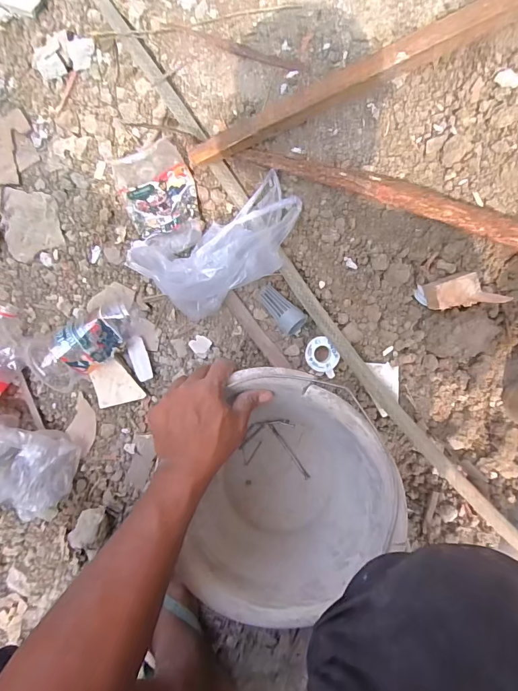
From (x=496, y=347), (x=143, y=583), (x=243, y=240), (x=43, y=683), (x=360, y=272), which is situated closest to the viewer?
(x=43, y=683)

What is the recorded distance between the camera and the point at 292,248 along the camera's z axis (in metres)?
0.553

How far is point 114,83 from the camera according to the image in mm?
555

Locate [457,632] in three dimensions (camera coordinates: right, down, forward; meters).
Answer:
(0.078, 0.113, 0.151)

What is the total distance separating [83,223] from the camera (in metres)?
0.589

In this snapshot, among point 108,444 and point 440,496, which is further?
point 108,444

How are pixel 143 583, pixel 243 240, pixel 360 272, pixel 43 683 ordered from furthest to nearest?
pixel 360 272 → pixel 243 240 → pixel 143 583 → pixel 43 683

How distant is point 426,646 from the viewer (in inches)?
6.08

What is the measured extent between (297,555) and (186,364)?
308 mm

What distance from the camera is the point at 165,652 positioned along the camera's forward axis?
54.7cm

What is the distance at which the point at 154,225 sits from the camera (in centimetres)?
56.6

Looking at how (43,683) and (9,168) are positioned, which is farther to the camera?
(9,168)

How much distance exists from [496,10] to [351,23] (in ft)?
0.534

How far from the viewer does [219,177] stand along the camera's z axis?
0.532 meters

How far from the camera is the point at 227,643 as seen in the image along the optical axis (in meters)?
0.597

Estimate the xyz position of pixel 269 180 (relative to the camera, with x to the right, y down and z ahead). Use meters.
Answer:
(0.014, -0.222, 0.517)

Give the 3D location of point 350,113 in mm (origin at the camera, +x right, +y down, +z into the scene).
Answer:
(119, -301, 501)

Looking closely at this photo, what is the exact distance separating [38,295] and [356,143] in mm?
520

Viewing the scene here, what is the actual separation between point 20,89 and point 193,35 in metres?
0.276

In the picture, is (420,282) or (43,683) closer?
(43,683)

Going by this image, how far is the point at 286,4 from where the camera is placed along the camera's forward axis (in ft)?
1.641

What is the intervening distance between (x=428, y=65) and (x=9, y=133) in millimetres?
593

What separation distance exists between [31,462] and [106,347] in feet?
0.678
